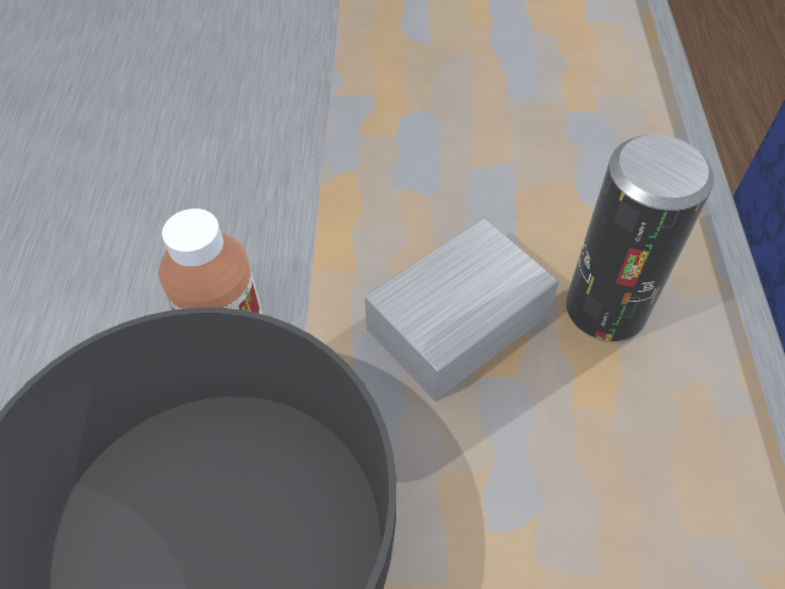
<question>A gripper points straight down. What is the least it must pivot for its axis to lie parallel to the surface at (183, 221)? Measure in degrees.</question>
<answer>90</answer>
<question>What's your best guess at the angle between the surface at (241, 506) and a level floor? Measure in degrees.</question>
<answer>0</answer>
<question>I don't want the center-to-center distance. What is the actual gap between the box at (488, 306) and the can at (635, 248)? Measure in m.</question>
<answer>0.011</answer>
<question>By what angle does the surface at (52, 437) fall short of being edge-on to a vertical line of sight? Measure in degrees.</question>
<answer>4</answer>
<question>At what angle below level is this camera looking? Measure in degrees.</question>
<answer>55</answer>
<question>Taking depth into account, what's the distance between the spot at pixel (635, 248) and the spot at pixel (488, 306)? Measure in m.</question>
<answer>0.093</answer>
